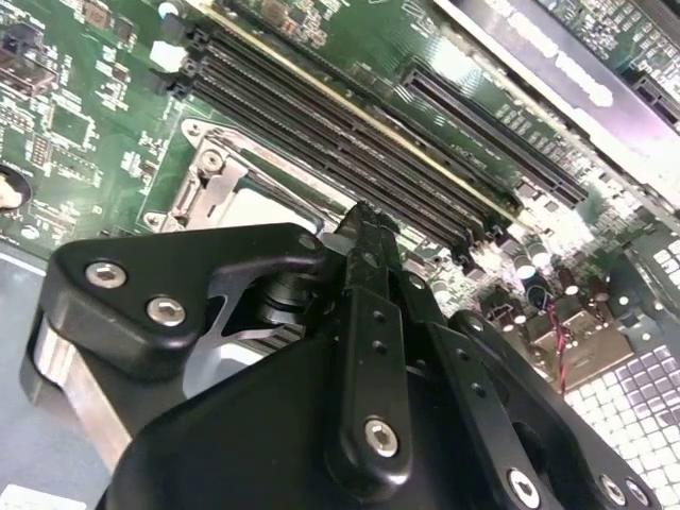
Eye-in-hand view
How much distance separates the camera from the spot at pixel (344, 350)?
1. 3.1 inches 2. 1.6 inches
1
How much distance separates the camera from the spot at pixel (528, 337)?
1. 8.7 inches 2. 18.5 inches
1
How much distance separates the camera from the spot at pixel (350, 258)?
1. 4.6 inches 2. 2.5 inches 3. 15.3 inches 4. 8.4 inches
1
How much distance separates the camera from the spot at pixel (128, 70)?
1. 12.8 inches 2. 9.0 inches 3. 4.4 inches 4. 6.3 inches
4
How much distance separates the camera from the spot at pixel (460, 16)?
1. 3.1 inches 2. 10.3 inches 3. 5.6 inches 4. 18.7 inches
1
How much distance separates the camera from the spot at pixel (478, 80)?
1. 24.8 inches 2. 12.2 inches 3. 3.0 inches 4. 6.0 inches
4
